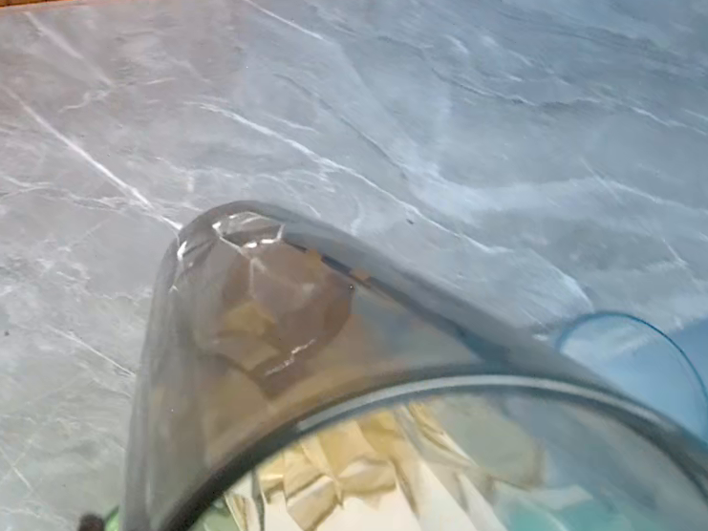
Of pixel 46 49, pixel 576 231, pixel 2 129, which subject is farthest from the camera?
pixel 576 231

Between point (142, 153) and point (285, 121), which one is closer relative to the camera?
point (142, 153)

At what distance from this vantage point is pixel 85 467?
44.3 cm

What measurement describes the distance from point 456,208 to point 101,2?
378mm

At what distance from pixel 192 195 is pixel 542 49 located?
386 mm

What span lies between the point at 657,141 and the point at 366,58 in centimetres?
27.0

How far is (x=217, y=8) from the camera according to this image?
619 millimetres

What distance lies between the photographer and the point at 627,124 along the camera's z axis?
71.1 centimetres

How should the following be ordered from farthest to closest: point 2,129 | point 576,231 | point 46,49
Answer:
point 576,231 → point 46,49 → point 2,129

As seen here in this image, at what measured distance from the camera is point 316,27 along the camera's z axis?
0.648 meters

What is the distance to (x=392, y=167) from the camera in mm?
615

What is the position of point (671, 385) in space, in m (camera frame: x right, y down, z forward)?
(0.164, 0.059, 0.455)

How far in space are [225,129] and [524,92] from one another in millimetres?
291

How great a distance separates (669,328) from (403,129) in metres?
0.251

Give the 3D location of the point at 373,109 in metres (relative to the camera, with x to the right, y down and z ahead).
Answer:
(0.014, -0.137, 0.631)

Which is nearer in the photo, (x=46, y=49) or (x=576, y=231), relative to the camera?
(x=46, y=49)

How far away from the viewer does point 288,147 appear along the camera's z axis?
1.928ft

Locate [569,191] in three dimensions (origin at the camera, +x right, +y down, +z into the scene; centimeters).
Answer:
(17.6, -6.6, 66.3)

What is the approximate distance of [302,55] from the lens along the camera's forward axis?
0.630 metres

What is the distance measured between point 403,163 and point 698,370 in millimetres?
254

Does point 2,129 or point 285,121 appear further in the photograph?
point 285,121

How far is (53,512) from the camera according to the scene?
0.426m

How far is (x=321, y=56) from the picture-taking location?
2.083 ft
